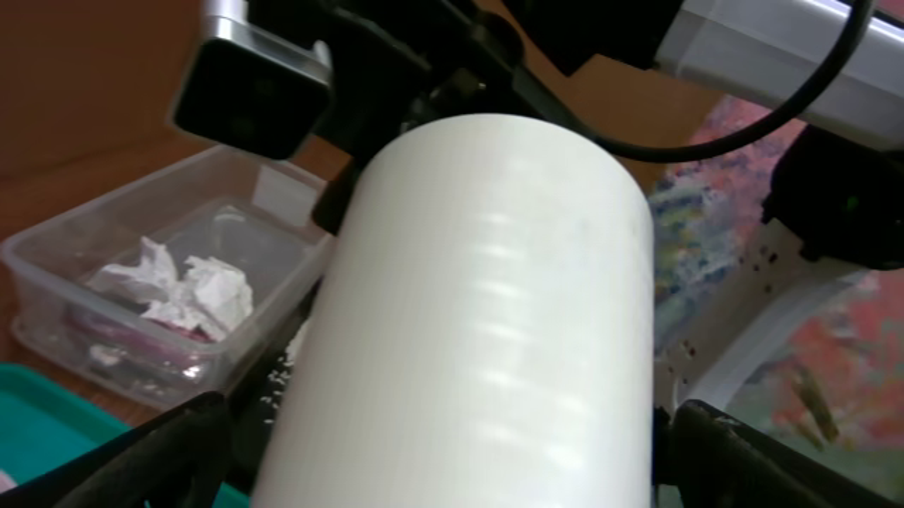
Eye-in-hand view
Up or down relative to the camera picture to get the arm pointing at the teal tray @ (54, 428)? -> Down, in its own frame.
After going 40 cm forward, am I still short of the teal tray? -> nope
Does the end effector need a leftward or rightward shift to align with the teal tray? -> Left, that's it.
